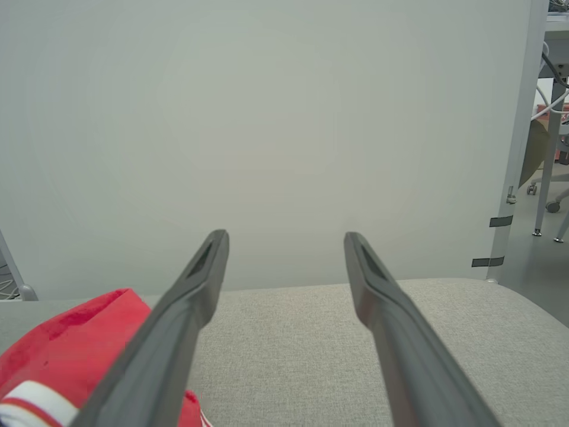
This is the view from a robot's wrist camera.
the depth at the surface at [290, 121]? A rough figure will do. Say it as you would aloud.
Five hundred sixty-three millimetres.
what is distance of the surface at [9, 70] to the camera
A rough figure will do. Say it as you would aloud.
Five hundred sixty-two millimetres.
Estimate the distance between the camera and the surface at [95, 281]. A rough figure will do. Say it as you would aloud.
Seven hundred thirty-seven millimetres.
From the camera, how far is the surface at [390, 67]? A rough figure will do. Say it as you would aloud.
Five hundred twenty millimetres.
What distance separates the surface at [552, 230] from the camera? A rough figure will do. Say it as you would aloud.
One thousand five hundred sixty-six millimetres.
